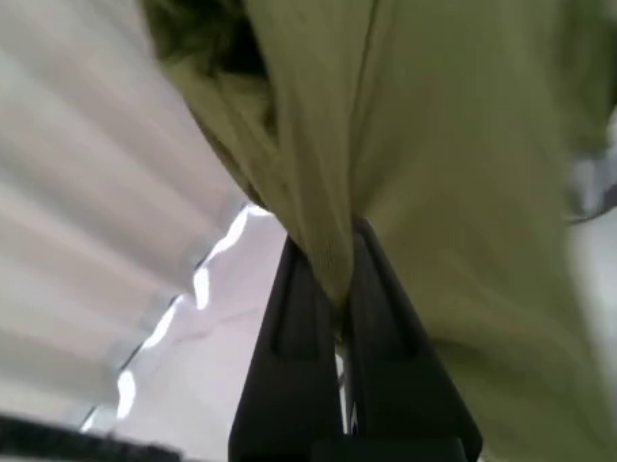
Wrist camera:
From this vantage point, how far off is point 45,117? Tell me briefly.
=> Estimated at 97.9 cm.
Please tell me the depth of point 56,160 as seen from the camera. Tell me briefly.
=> Maybe 103.4 cm.
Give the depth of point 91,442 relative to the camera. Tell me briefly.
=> It's 52.1 cm away.
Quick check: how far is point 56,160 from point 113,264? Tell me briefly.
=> Roughly 33.1 cm.
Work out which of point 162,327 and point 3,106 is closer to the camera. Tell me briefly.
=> Should be point 3,106.
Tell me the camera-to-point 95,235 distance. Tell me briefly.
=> Depth: 114.8 cm.
